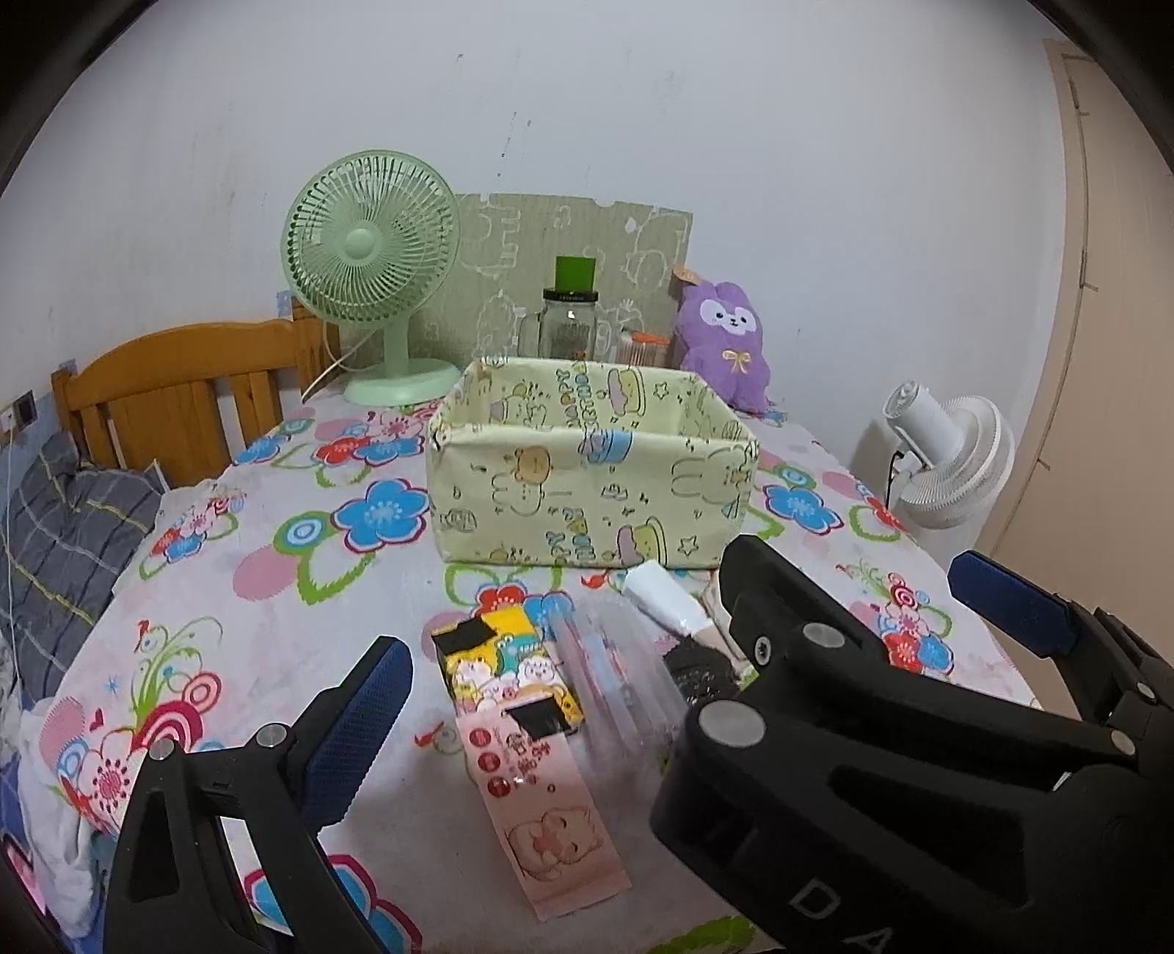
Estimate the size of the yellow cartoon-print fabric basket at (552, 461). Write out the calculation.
True size ~ 19.0 cm
Opposite edges: (427, 457), (753, 473)
Size in pixels = sqrt((753 - 427)**2 + (473 - 457)**2) = 326 px
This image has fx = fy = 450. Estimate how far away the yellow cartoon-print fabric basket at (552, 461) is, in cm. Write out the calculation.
Depth = focal length * true size / size in pixels = 450 * 19.0 / 326 = 26.2 cm
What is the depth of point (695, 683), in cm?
19.6
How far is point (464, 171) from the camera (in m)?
0.513
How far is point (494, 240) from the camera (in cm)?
58.3
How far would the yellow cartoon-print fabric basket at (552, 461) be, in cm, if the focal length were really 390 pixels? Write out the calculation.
Depth = focal length * true size / size in pixels = 390 * 19.0 / 326 = 22.7 cm
